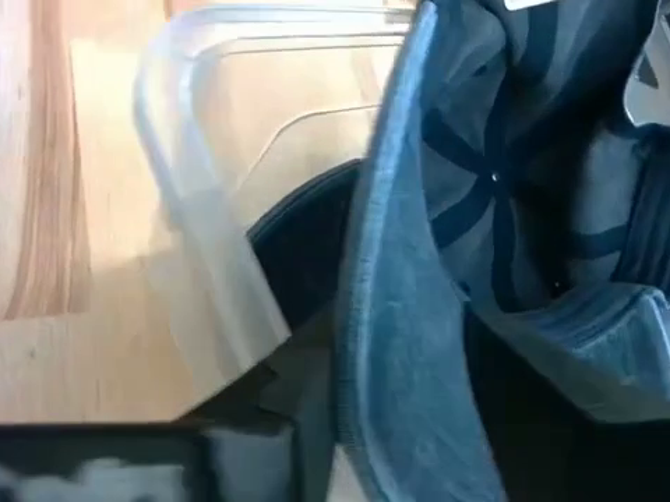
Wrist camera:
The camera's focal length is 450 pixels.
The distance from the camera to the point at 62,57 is 227 millimeters.
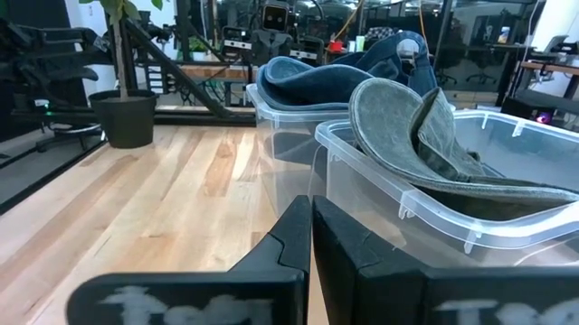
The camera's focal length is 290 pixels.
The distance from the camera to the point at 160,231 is 354 millimeters.
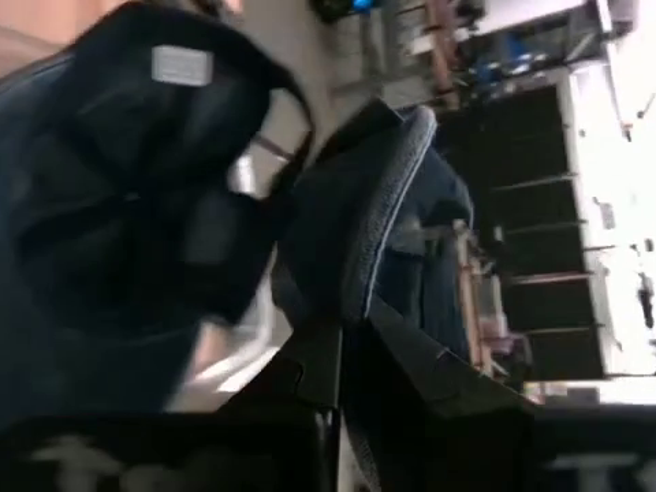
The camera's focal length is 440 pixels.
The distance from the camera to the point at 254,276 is 316 millimeters.
